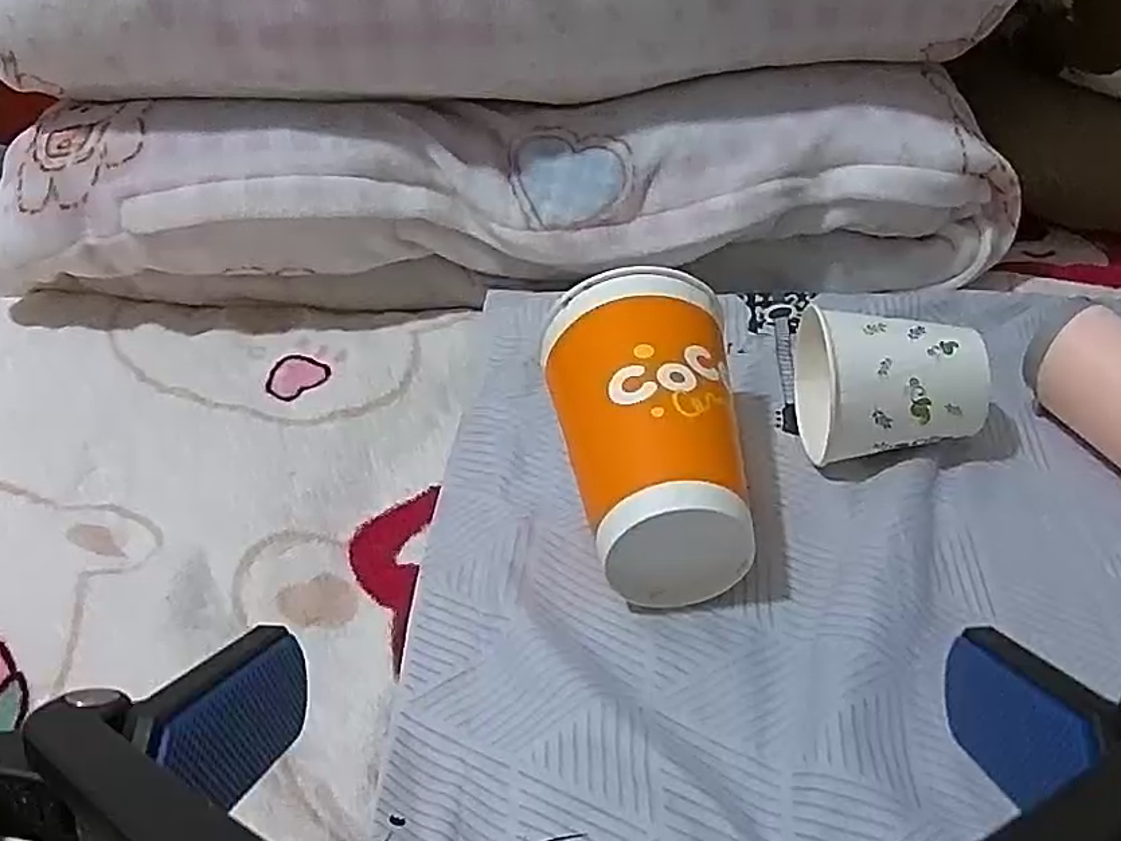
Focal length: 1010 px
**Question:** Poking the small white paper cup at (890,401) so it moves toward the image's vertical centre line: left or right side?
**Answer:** right

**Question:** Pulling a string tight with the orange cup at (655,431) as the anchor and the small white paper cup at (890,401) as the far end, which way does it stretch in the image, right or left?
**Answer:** right

